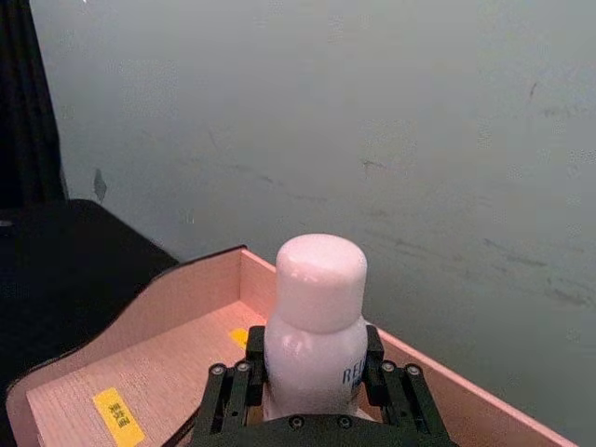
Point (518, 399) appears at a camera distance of 0.272 m.
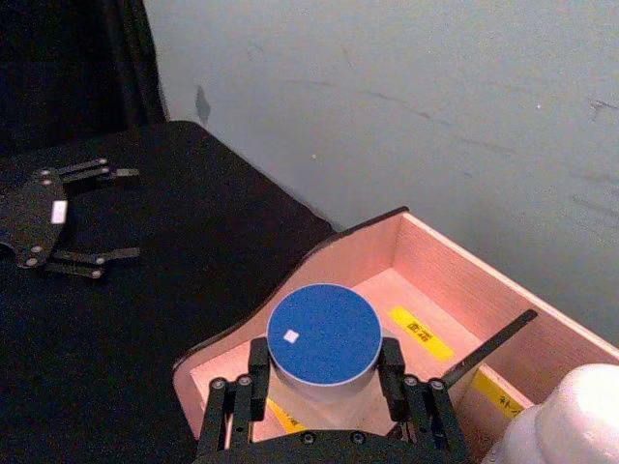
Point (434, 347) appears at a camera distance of 0.253 m.
